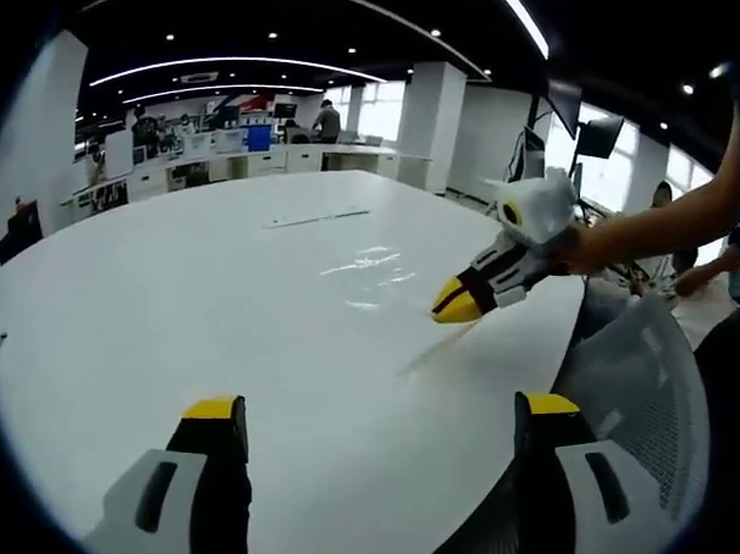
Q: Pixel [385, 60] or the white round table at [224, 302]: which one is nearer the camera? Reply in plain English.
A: In the comparison between pixel [385, 60] and the white round table at [224, 302], the closer to the camera is the white round table at [224, 302].
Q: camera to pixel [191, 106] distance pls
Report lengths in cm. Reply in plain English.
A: Looking through the camera, pixel [191, 106] is about 436.6 centimetres away.
